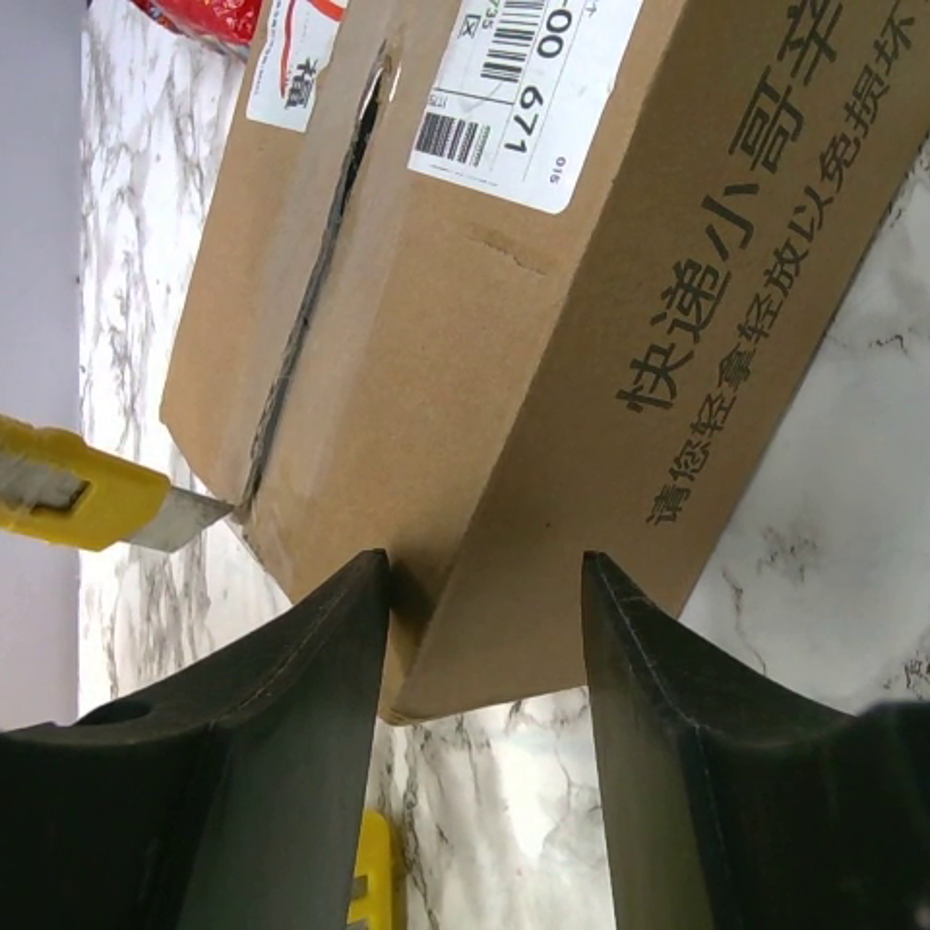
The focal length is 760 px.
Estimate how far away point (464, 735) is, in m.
0.269
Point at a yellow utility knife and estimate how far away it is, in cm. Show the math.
Location: (41, 485)
Endpoints: (33, 535), (66, 430)
Apparent span = sqrt((66 - 33)**2 + (535 - 430)**2) = 110 px
Real span ~ 2.3 cm
Depth = focal length * real span / apparent span = 760 * 2.3 / 110 = 15.9 cm
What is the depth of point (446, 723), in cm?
27.6
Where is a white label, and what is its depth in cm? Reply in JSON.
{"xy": [527, 68], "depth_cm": 13.0}
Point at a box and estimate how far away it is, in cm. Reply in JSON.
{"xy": [516, 289], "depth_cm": 13.1}
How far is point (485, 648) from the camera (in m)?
0.156
